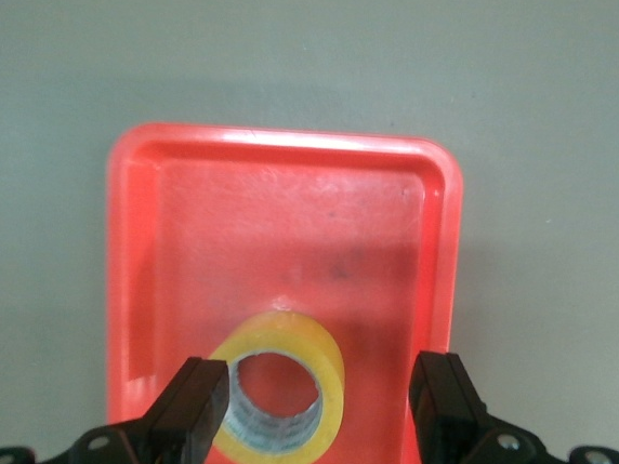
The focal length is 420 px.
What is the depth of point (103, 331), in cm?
35.4
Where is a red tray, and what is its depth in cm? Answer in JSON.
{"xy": [236, 223], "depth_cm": 34.2}
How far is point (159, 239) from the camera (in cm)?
34.5
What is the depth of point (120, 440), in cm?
9.9
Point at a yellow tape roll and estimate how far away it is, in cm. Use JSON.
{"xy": [265, 442], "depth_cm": 31.6}
